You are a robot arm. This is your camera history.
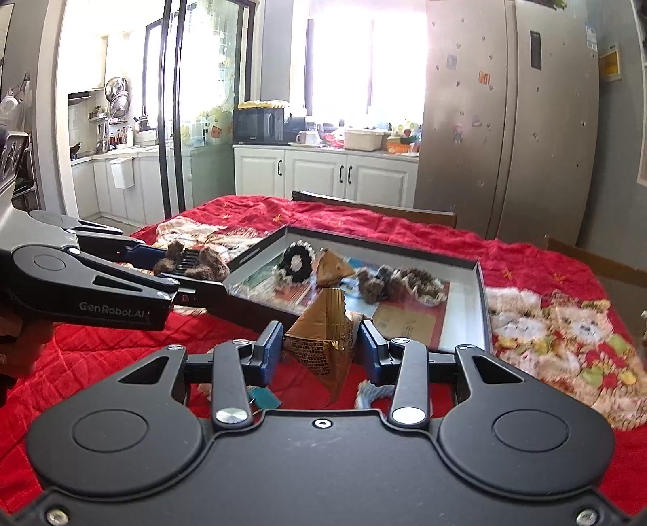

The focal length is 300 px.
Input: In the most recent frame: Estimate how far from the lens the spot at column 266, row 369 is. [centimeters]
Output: about 9.5 cm
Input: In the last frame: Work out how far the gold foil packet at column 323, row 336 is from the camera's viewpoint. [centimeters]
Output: about 12.3 cm
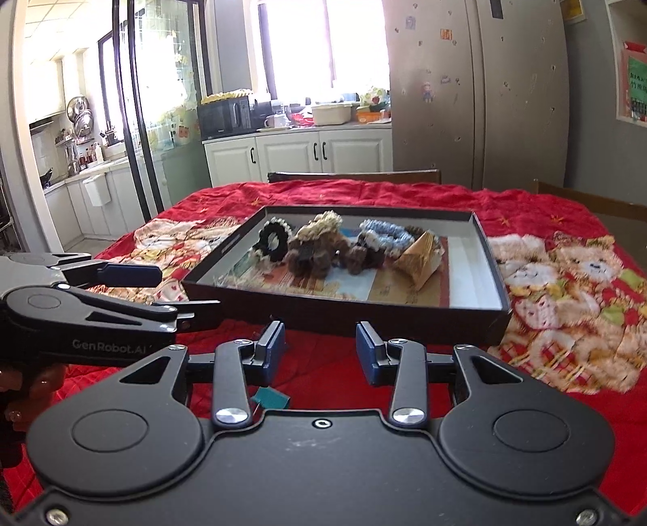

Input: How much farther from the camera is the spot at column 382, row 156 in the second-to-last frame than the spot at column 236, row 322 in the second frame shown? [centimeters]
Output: 144.6 cm
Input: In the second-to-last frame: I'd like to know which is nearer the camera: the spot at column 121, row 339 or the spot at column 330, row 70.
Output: the spot at column 121, row 339
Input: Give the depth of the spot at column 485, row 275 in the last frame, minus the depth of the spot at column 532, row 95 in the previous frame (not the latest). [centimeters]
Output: -68.0 cm
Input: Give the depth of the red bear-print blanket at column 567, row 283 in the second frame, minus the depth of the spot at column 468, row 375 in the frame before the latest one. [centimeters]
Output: 20.3 cm
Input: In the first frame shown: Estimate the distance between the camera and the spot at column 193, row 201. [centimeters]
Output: about 210.0 cm
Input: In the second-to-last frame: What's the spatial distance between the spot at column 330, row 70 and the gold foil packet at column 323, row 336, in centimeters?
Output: about 244.9 cm
